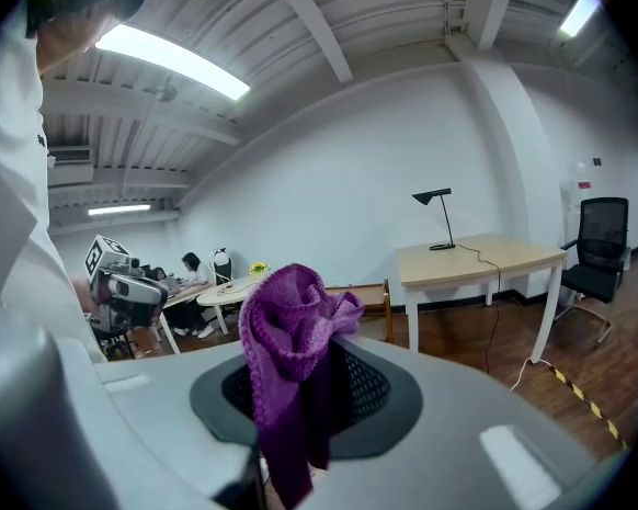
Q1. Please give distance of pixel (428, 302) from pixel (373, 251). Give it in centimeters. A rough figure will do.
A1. 80cm

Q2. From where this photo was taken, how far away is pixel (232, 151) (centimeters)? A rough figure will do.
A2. 204cm

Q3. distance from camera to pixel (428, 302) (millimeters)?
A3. 1538mm

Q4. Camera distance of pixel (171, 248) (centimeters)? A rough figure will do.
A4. 331cm

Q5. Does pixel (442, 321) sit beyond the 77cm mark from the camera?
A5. yes

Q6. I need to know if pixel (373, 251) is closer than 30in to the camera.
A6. no

